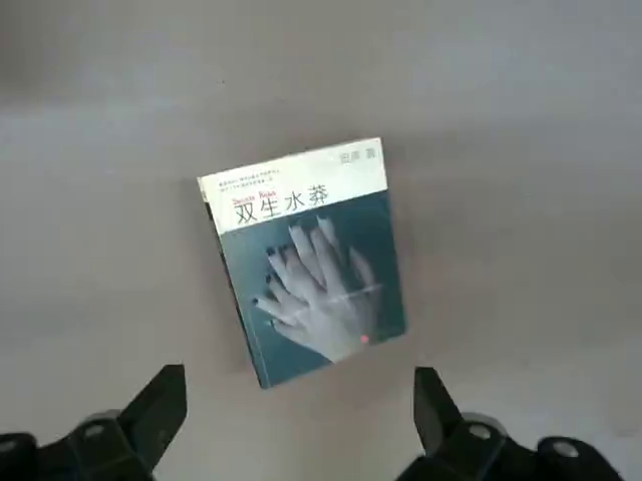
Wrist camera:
I need to know: is pixel (305, 212) nearer the camera than pixel (494, 225) is? (yes/no)
yes
Taking depth into account, what's the distance between pixel (539, 22) and pixel (235, 143), in centimeters? Number only.
30.9
So how far away from us is pixel (539, 22) in this picture, in centimeters? Number only.
36.5
Tell me the distance from the viewpoint to pixel (3, 250). Give it in centimeters. Number only.
34.7
distance camera pixel (360, 104)
Give it in centimeters. Number only.
36.2
How much is the distance from pixel (360, 104) to pixel (305, 212), in centimeters? Number only.
11.4
Checking: how far is pixel (235, 143) from my camera right now, in centimeters? Number only.
35.5
